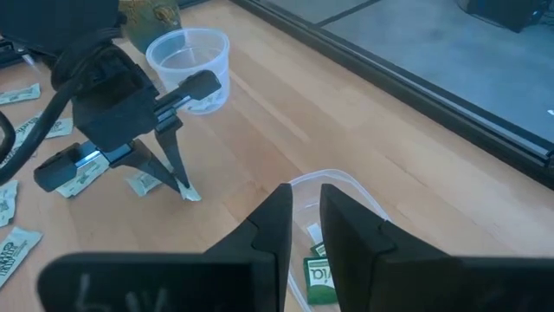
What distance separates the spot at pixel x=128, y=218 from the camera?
It's roughly 308 millimetres from the lens.

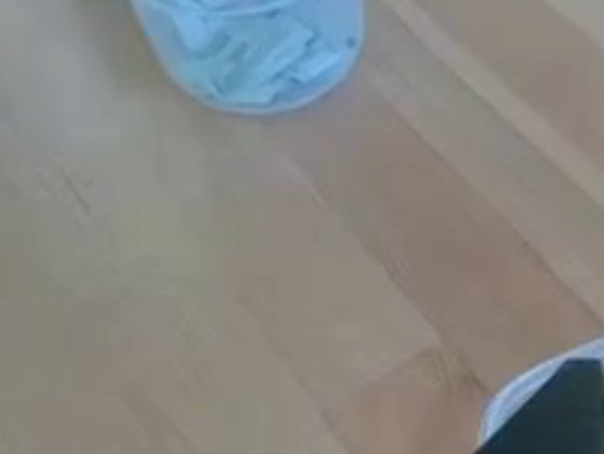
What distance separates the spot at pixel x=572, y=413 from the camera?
It's roughly 86 millimetres from the lens.

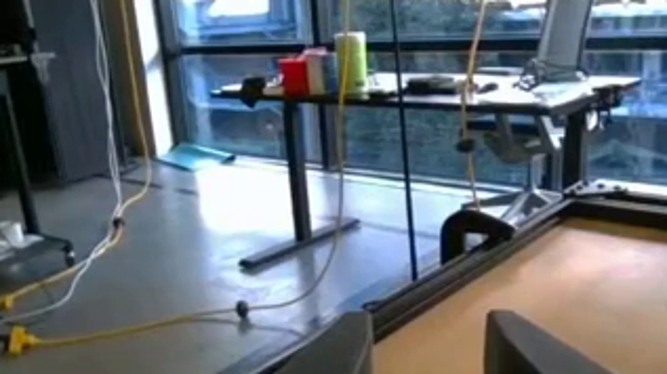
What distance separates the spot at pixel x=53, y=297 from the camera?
It's roughly 2974 millimetres from the lens.

